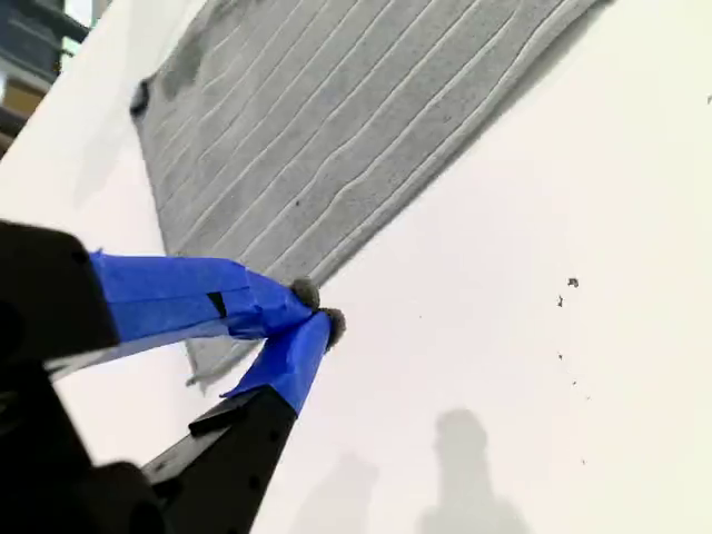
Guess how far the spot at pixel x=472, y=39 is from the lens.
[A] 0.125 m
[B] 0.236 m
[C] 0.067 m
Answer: B
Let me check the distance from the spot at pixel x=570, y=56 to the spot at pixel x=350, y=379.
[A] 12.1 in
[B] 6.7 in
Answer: B
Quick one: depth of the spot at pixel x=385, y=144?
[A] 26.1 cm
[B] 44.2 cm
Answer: A
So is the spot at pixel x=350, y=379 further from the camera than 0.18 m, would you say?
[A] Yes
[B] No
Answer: A
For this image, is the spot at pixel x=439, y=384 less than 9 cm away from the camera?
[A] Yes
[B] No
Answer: B
